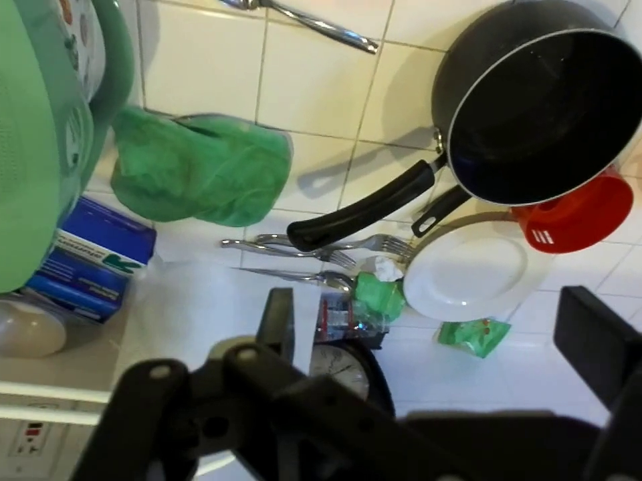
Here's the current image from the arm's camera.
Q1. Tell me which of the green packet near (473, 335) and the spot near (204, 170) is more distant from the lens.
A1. green packet

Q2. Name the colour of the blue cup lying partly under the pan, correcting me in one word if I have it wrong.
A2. Red

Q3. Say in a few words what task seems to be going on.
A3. Tidying a cluttered kitchen counter

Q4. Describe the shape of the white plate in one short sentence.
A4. It is round and fairly flat, with a wide rim.

